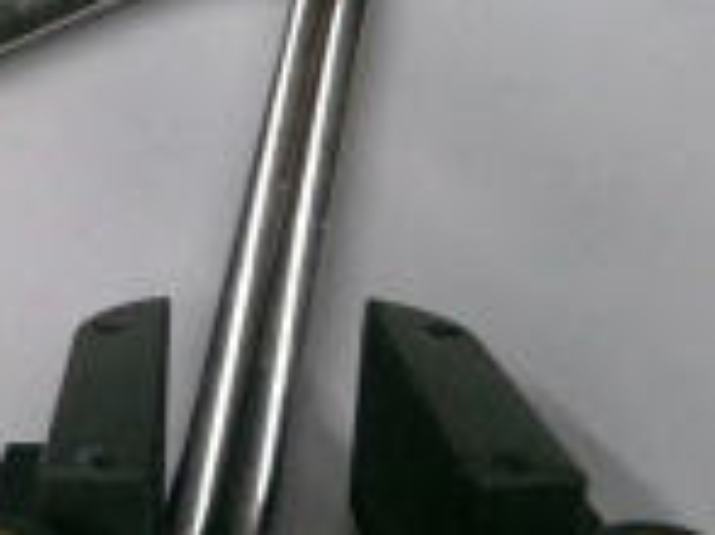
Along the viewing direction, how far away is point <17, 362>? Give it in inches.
Looks like 4.5 in.
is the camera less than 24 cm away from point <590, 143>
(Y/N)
Y
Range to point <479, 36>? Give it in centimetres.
Roughly 13.5 cm.
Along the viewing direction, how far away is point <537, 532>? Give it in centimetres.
Estimated at 7.1 cm.
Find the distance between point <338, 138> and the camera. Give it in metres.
It's about 0.127 m away.
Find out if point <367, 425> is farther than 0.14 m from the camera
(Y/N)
N
